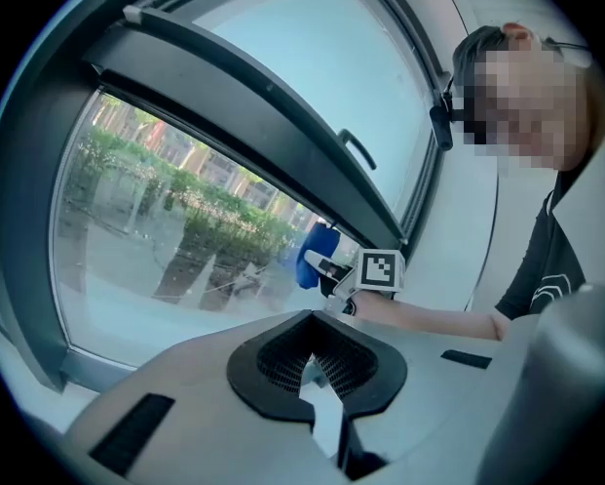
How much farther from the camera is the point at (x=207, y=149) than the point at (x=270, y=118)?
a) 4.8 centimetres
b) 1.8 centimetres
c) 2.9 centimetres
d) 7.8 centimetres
a
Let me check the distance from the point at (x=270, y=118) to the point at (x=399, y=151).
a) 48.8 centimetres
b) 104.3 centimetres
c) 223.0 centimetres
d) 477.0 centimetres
a
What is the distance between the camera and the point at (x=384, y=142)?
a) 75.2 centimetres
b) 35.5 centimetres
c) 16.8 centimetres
b
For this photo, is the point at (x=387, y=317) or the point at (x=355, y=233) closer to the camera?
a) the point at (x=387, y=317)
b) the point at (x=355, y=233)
a
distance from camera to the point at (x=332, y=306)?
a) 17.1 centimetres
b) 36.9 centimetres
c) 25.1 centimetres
c
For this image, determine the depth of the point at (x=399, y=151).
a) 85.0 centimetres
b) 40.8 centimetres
b
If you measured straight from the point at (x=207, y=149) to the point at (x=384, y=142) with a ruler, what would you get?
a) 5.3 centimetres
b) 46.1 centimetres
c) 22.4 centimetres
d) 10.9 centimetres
b
